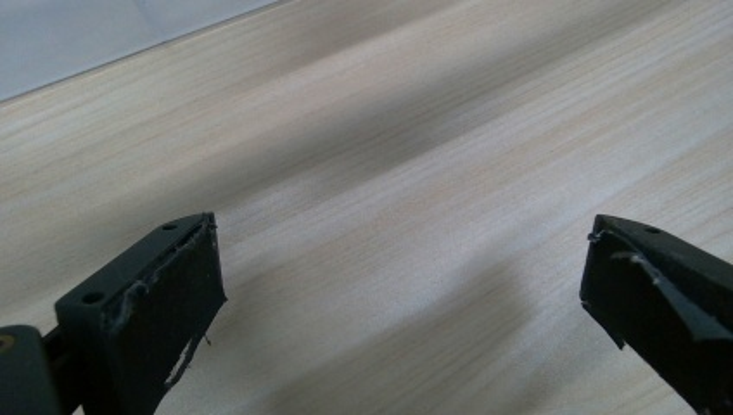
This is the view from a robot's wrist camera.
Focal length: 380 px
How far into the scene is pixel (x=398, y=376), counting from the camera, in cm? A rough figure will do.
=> About 10cm
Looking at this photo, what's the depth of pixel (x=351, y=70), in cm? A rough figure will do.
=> About 13cm
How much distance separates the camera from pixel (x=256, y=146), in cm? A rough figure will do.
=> About 12cm
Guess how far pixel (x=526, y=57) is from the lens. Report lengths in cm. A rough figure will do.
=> About 13cm
